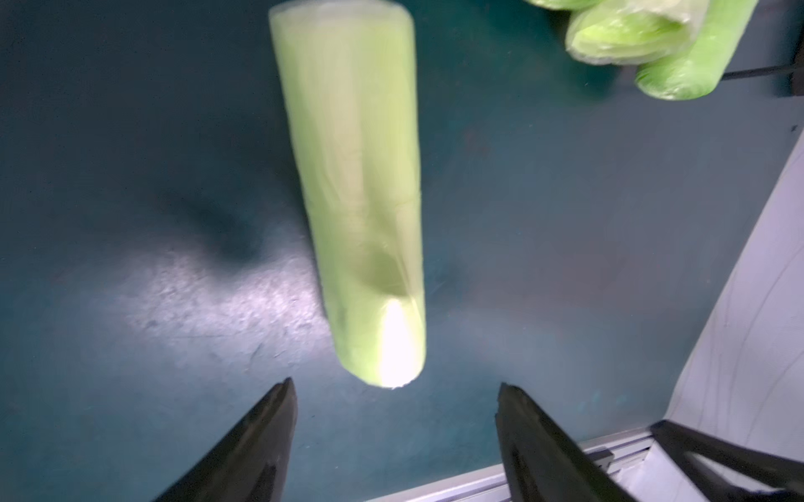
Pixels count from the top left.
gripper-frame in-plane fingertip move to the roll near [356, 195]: Left by 1.6 cm and up by 5.5 cm.
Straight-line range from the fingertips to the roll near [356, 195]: 7.0 cm.
